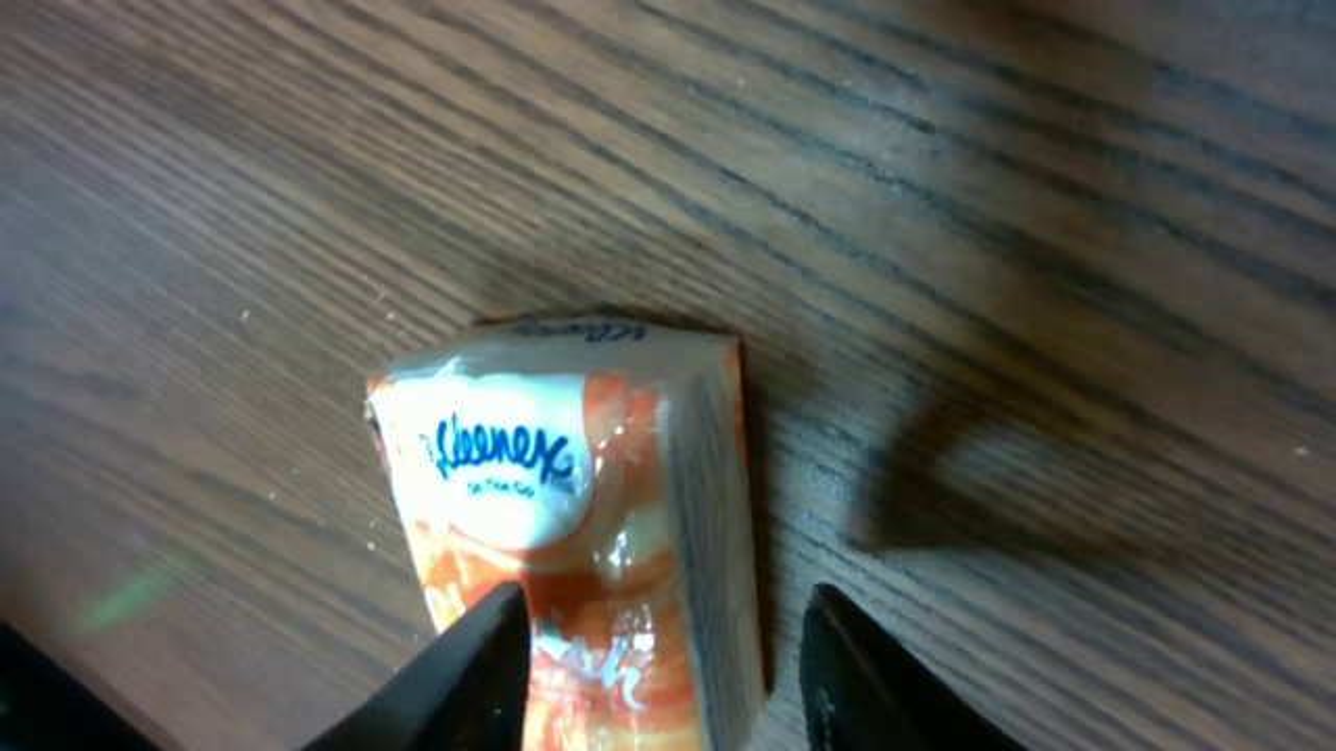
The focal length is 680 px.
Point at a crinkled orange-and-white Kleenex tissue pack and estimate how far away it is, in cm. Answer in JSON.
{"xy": [558, 426], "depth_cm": 8.4}
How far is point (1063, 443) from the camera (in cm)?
8.4
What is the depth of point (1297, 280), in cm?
6.8
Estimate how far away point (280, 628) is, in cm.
19.2
